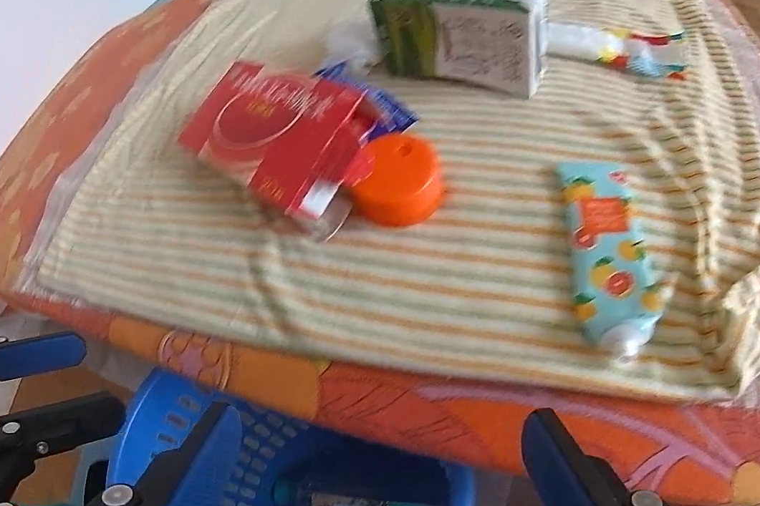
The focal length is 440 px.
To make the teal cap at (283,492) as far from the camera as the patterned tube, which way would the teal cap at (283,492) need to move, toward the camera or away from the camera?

toward the camera

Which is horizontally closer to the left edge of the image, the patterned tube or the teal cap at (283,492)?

the teal cap

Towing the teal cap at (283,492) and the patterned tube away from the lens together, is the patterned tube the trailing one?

yes

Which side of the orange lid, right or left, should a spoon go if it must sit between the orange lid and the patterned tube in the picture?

right

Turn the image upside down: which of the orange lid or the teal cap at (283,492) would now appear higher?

the teal cap

